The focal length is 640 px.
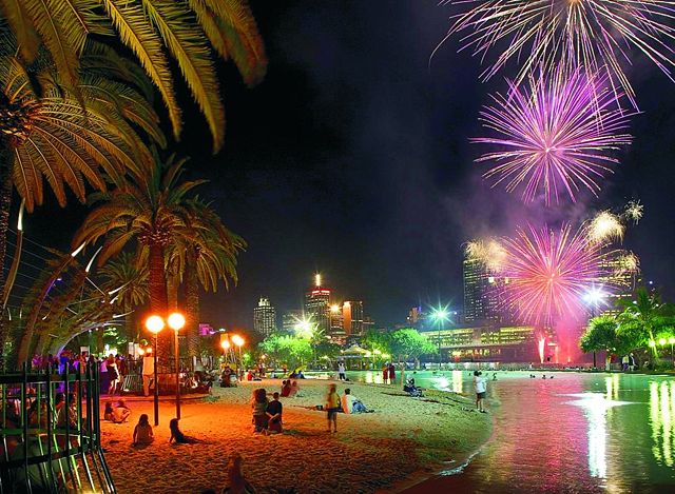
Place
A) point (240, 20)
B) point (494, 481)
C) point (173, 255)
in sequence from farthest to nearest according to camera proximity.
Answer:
1. point (173, 255)
2. point (494, 481)
3. point (240, 20)

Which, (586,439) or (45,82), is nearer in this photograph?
(45,82)

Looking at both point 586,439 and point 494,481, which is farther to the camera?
point 586,439

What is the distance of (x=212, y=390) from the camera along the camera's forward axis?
30.3 m

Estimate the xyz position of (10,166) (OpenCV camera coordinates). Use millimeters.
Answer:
(-6471, -1584, 12570)

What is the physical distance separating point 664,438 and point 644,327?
49.0m

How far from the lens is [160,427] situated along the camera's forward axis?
16.9m

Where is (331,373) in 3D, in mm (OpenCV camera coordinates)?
(-625, 13629, 68500)

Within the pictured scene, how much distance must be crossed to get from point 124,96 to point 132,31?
4.86 meters

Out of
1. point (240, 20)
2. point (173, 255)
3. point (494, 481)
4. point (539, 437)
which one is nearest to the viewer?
point (240, 20)

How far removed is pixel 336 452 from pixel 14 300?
1050 inches

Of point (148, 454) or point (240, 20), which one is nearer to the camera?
point (240, 20)

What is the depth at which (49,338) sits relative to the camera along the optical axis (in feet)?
123

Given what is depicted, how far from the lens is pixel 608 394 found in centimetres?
3212

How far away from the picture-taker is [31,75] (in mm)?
10109

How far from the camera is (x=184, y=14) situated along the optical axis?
9.27 m

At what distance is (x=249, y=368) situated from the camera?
6150cm

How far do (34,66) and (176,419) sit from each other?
785cm

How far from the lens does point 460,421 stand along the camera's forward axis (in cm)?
2052

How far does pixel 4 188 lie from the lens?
12.7m

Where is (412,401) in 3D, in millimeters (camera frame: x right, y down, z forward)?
(3195, 6569, 26953)

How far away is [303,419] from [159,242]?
391 inches

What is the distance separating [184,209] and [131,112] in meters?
10.8
